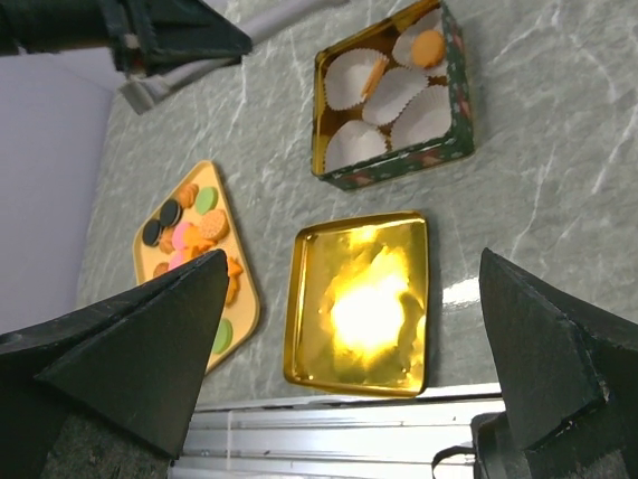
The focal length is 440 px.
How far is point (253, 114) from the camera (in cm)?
67.1
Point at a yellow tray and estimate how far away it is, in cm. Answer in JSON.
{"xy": [359, 288], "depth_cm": 46.4}
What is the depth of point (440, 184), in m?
0.445
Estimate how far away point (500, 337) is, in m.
0.124
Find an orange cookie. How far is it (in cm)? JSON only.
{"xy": [428, 47], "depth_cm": 47.8}
